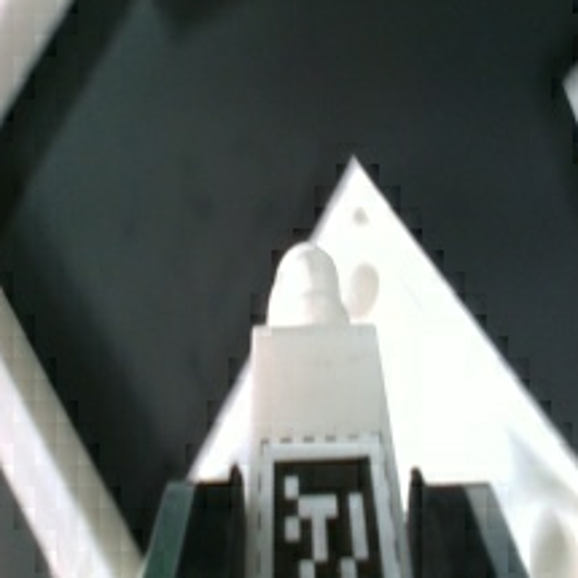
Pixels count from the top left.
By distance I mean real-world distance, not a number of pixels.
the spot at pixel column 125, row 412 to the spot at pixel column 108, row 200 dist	7.0cm.
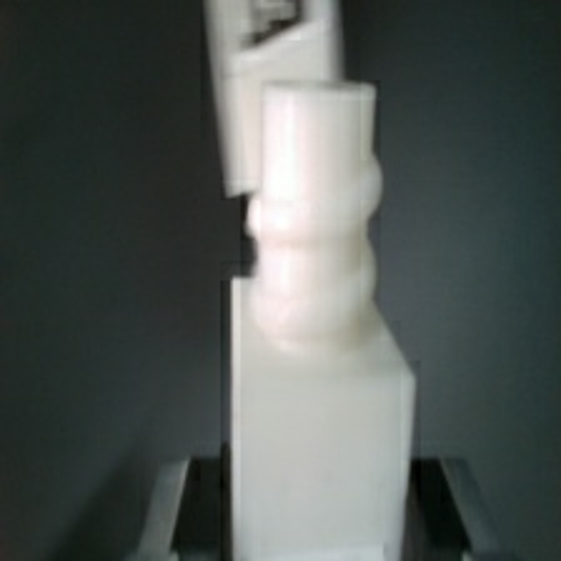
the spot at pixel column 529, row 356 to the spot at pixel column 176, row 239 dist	14.9cm.
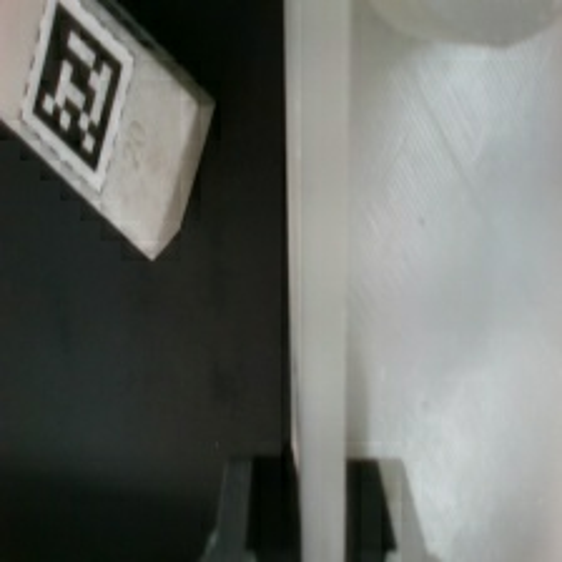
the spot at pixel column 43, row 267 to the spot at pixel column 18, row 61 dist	5.3cm.
